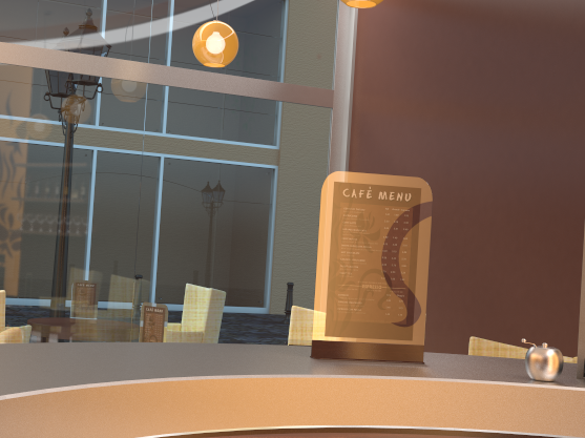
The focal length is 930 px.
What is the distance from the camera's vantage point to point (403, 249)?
6.89 feet

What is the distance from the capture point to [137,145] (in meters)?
6.70

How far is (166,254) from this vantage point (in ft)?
22.3

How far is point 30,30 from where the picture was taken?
6.35m

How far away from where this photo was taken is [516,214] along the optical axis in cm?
555

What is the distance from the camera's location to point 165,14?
6.80m

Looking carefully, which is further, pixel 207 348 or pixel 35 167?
pixel 35 167

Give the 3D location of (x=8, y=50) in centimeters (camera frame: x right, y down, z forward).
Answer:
(-194, -115, 627)

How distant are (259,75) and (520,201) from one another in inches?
97.4

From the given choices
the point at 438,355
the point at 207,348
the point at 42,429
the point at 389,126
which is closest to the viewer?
the point at 42,429

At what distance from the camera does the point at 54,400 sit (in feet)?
4.52

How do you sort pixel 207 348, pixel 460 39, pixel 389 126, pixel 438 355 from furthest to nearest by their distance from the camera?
pixel 389 126
pixel 460 39
pixel 438 355
pixel 207 348

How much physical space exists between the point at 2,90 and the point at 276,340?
2.76 metres

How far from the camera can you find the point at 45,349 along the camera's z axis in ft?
6.09

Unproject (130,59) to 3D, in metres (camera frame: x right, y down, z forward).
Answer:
(-1.17, -1.15, 6.68)

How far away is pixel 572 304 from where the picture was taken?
16.5 ft

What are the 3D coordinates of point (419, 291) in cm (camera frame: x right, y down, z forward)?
(28, 16, 211)

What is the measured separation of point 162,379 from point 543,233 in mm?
4077

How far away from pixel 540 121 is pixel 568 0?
674mm

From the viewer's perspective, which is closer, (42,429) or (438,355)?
(42,429)

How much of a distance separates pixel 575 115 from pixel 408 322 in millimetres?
3371

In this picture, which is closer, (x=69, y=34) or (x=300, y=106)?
(x=69, y=34)

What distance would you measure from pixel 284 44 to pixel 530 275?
9.44 ft
